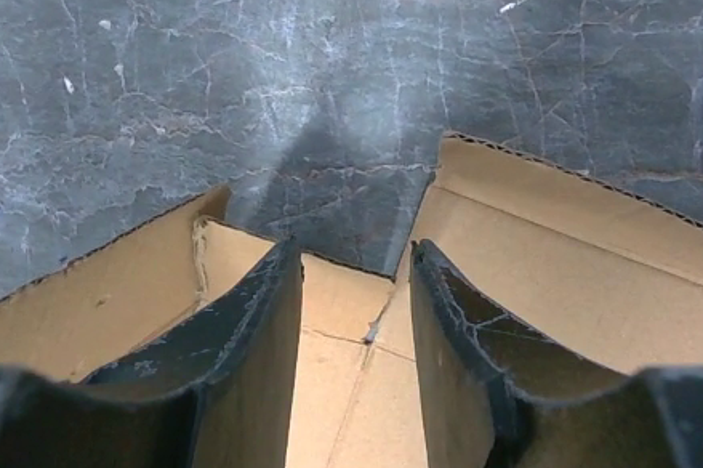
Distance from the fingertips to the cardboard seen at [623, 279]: 7.8 cm.
